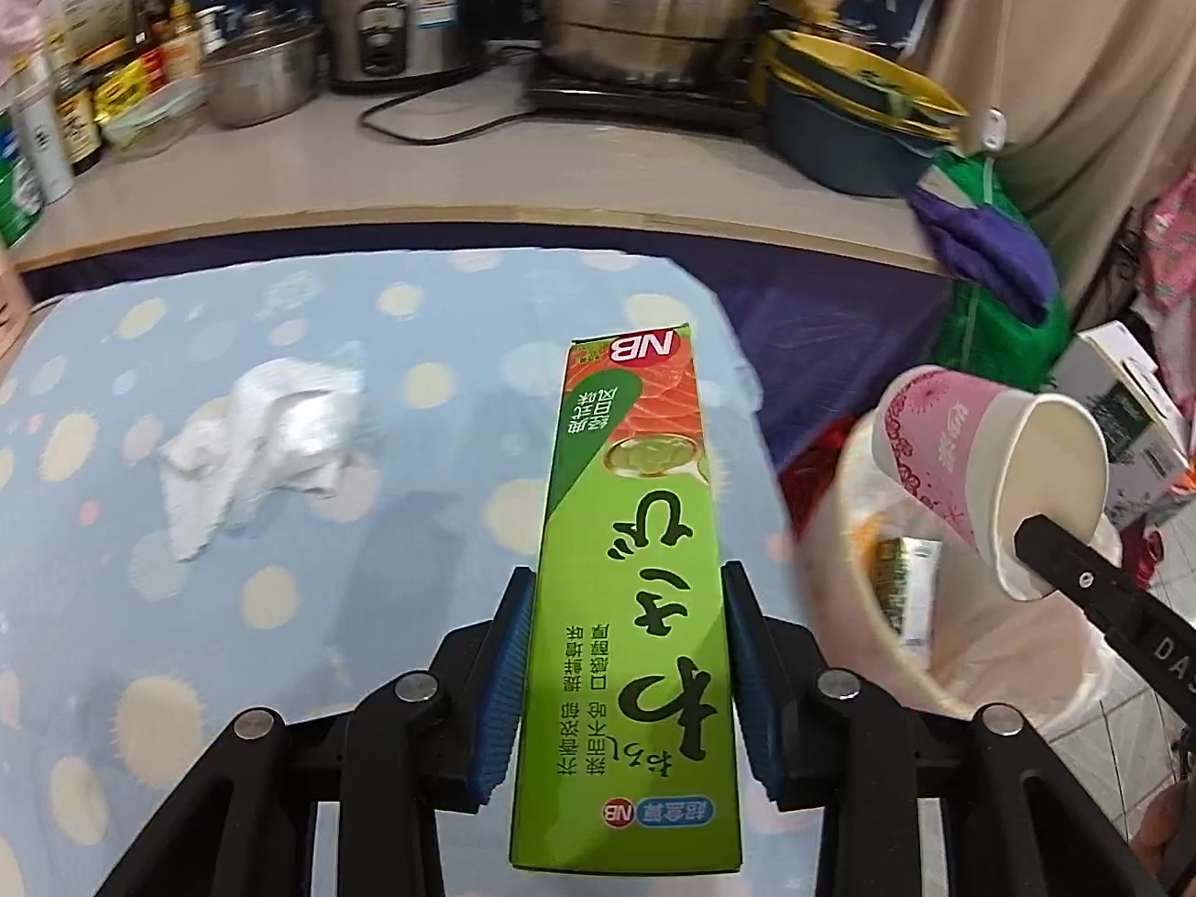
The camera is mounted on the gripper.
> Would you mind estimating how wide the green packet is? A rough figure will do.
Probably around 4 centimeters.
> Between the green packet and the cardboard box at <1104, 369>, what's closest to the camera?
The nearer one is the green packet.
